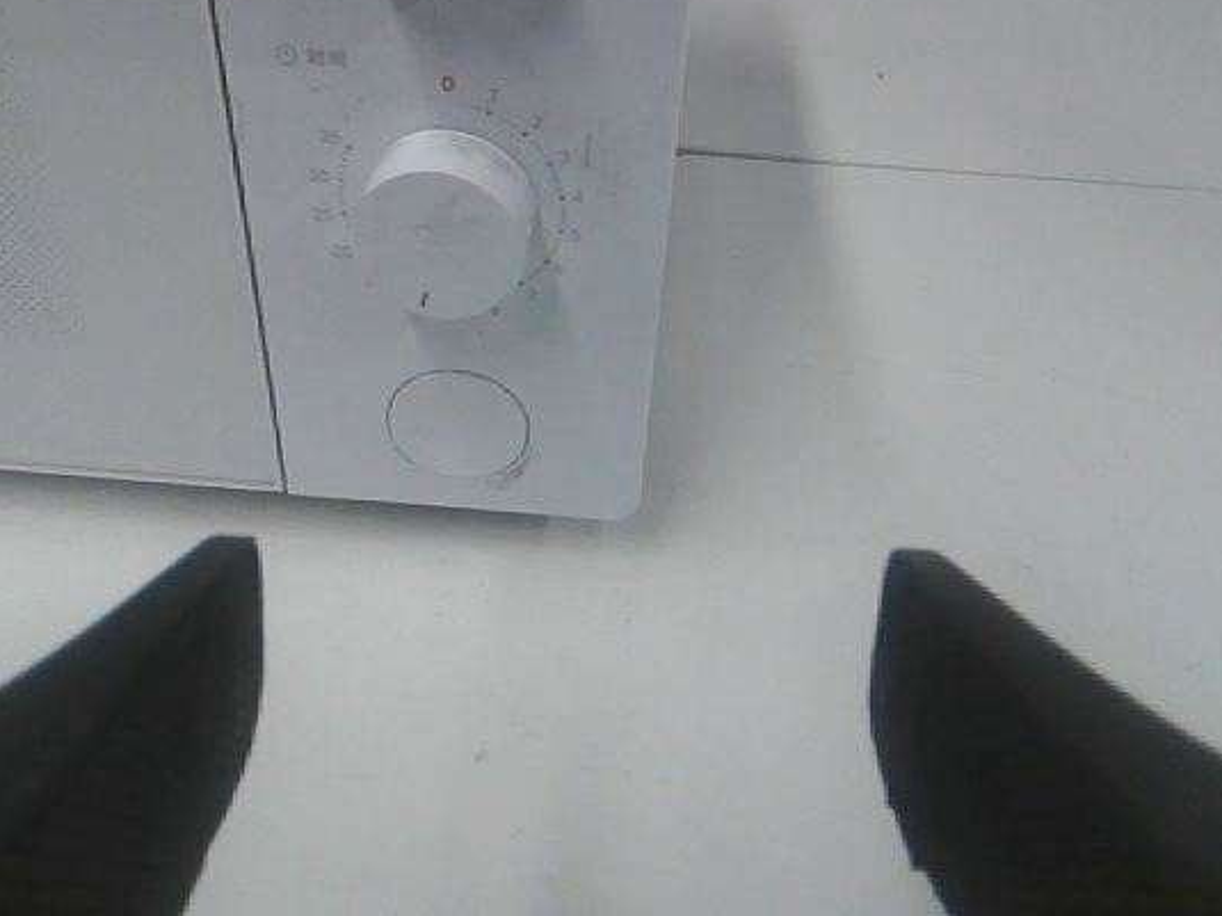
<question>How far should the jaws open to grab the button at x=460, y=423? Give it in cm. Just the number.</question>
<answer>3.5</answer>
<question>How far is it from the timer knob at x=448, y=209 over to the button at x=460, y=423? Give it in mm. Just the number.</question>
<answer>70</answer>
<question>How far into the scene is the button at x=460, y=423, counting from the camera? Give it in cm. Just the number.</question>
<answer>27.9</answer>
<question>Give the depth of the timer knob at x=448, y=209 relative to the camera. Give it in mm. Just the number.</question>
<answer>227</answer>
